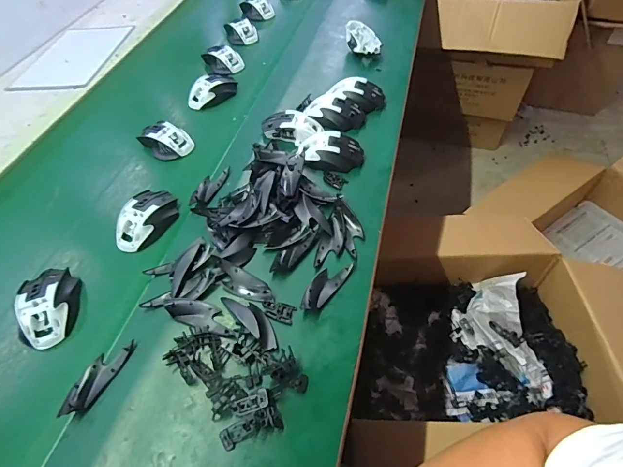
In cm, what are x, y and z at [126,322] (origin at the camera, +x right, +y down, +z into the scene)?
(-23.9, 11.5, 47.1)

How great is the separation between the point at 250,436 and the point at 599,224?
1477mm

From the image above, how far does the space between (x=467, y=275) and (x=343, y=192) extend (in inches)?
19.87

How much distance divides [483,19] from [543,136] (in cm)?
76.9

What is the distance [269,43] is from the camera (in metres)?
0.909

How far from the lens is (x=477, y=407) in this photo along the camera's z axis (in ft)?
2.625

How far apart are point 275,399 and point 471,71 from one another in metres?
1.365

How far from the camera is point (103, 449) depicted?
1.278 feet

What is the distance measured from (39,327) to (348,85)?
0.653 m

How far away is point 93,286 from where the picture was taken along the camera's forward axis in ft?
1.689

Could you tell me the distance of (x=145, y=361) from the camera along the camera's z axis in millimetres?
443

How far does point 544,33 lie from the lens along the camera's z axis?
113.2 cm

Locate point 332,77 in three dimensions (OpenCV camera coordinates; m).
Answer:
(0.044, -0.343, 0.816)

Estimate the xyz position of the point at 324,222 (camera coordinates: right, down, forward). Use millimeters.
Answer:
(19, -17, 561)

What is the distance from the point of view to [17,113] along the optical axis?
2.489 ft

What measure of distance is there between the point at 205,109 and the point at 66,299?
17.58 inches

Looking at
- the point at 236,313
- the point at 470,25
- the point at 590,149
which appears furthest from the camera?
the point at 590,149

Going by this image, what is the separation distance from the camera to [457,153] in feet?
5.359

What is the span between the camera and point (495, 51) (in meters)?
1.162

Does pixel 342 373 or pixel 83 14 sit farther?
pixel 83 14

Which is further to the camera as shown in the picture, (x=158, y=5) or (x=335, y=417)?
(x=158, y=5)

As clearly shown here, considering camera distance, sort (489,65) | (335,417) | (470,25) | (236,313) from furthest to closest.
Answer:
(489,65)
(470,25)
(236,313)
(335,417)

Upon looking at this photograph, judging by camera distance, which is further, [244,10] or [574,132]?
[574,132]
